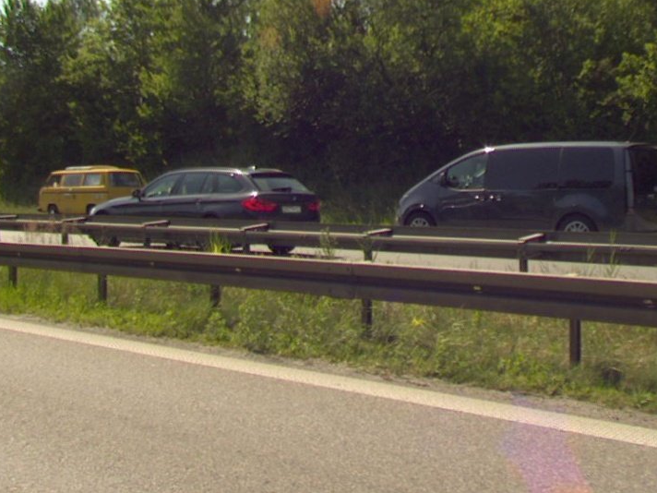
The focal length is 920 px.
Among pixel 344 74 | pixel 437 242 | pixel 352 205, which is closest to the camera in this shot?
pixel 437 242

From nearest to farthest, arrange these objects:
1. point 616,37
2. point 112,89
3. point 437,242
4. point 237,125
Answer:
point 437,242 → point 616,37 → point 237,125 → point 112,89

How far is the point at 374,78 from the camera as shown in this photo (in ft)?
109

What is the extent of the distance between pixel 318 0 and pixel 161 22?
1585 centimetres

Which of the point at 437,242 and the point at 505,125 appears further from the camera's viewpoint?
the point at 505,125

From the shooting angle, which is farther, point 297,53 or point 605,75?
point 297,53

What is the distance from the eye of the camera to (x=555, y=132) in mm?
32312

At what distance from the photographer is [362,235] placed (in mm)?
11030

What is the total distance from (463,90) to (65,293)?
80.9 feet

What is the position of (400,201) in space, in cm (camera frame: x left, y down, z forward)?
(-106, -65, 1373)

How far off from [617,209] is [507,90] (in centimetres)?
1837

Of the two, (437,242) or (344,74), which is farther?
(344,74)

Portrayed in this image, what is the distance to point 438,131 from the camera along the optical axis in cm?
3498

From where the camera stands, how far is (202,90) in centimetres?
4610

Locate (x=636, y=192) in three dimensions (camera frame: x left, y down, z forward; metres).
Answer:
(-5.02, -0.87, 15.05)

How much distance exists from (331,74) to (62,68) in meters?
24.5

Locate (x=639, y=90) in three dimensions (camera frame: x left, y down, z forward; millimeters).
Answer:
(-10030, -4860, 29407)

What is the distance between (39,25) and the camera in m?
54.6

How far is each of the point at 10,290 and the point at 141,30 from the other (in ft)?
144

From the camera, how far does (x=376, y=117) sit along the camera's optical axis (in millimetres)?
34423

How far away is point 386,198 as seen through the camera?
13548mm

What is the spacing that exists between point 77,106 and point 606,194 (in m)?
42.1

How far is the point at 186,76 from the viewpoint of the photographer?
4692 centimetres
